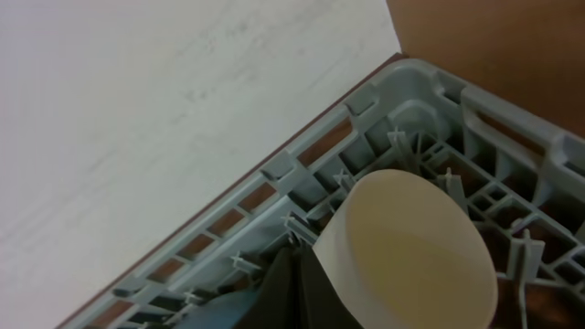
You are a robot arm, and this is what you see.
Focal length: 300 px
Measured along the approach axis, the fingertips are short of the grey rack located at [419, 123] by twenty-two centimetres.
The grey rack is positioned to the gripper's right.
